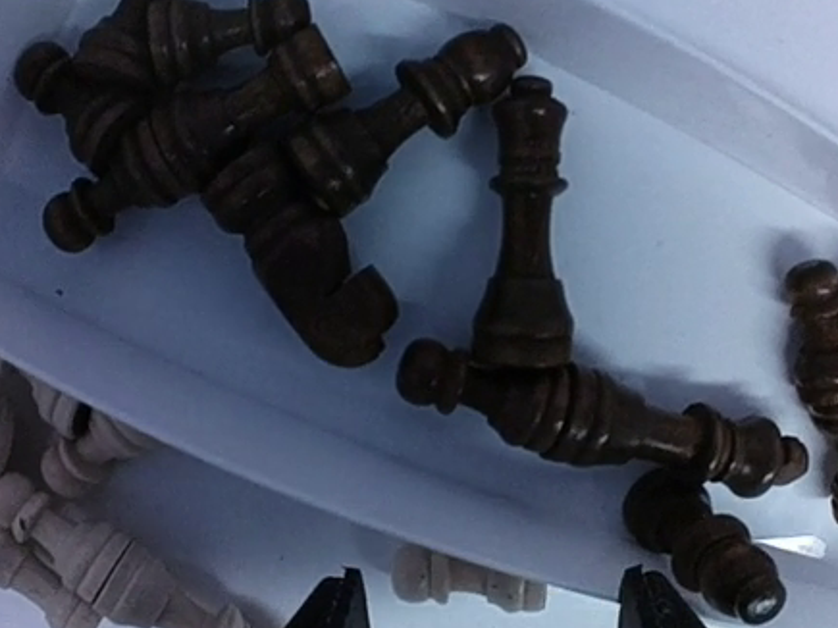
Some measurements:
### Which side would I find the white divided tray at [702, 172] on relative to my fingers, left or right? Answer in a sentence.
Relative to the gripper, the white divided tray at [702, 172] is on the right.

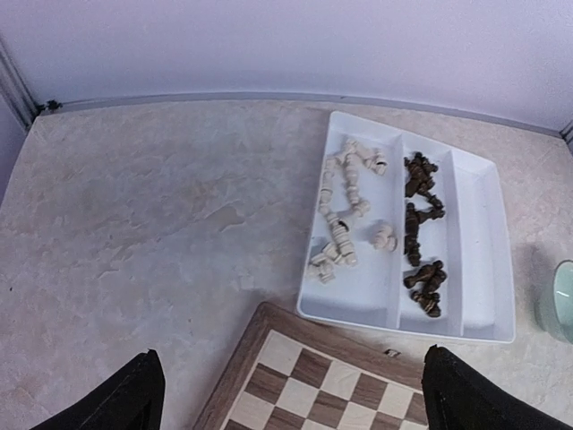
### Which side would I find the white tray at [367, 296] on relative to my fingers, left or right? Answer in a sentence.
Relative to the gripper, the white tray at [367, 296] is on the right.

